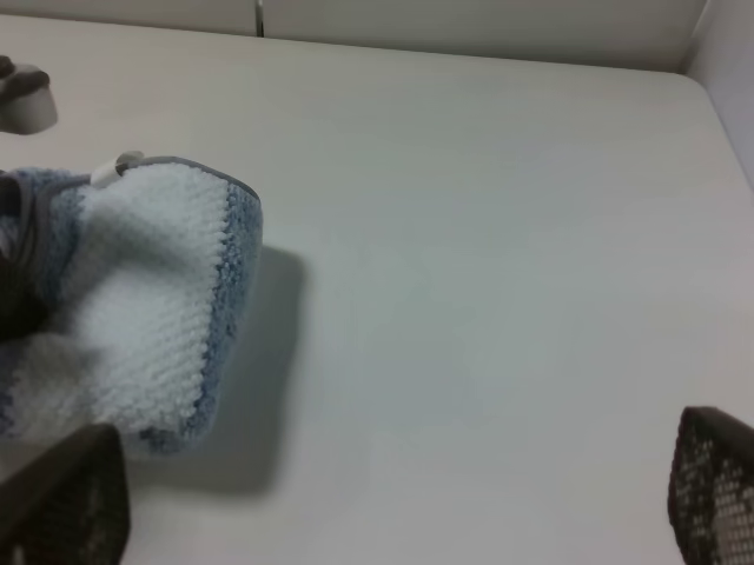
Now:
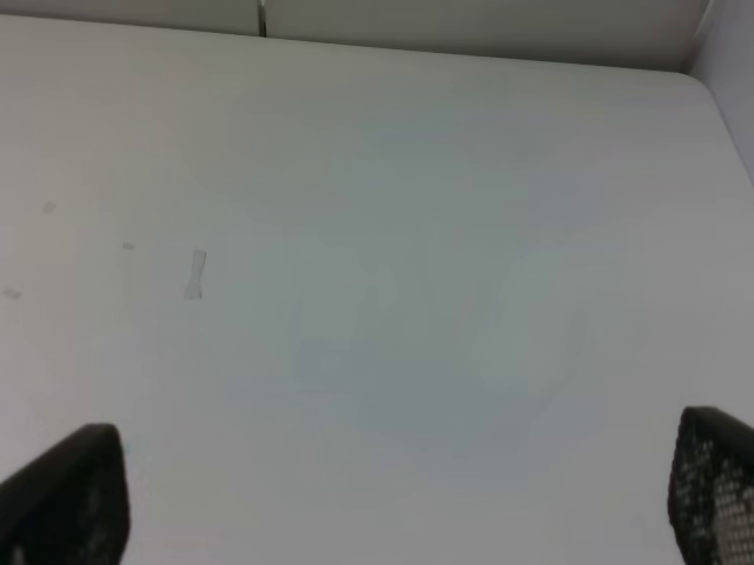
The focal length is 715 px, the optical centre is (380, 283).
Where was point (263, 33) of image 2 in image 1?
[260, 33]
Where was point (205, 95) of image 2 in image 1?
[202, 96]
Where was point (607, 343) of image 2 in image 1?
[606, 343]
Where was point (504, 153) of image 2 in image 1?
[502, 153]
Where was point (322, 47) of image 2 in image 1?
[319, 47]
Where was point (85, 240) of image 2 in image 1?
hidden
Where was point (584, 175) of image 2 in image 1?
[582, 176]
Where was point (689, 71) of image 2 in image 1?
[686, 71]
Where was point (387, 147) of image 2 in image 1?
[384, 147]
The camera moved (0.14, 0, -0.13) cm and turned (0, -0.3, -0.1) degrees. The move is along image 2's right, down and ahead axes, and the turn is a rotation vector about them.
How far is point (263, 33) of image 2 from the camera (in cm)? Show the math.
Match in image 1: (260, 33)
Lens distortion: small
With the camera's turn undone = (260, 33) rotated by (0, 0.3, 0.1) degrees = (264, 33)
Disparity in x = 264 - 263 = 1 px, too small to triangulate
Depth by eye ≈ 66.4 cm
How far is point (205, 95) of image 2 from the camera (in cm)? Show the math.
Match in image 1: (202, 96)
Lens distortion: small
With the camera's turn undone = (202, 96) rotated by (0, 0.3, 0.1) degrees = (206, 96)
Disparity in x = 206 - 205 = 1 px, too small to triangulate
Depth by eye ≈ 59.4 cm
